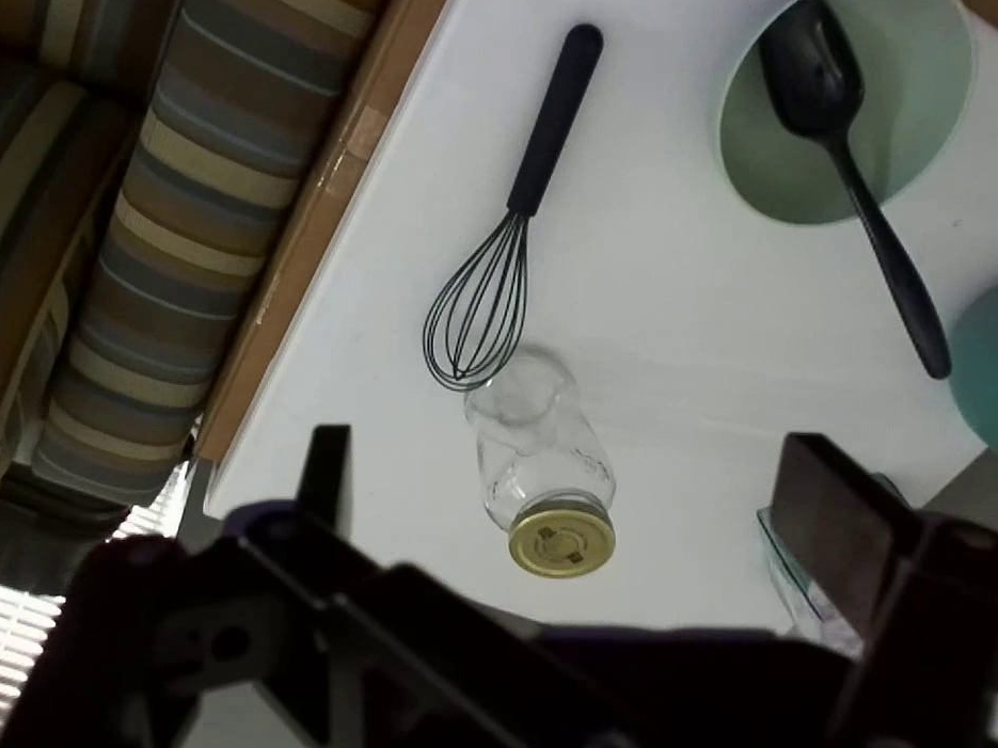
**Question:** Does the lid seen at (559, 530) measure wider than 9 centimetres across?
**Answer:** No

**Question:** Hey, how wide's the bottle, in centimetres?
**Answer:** My estimate is 8.4 centimetres.

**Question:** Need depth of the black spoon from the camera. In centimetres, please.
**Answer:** Approximately 48.6 centimetres.

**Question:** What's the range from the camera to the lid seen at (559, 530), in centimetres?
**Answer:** I'd estimate 48.3 centimetres.

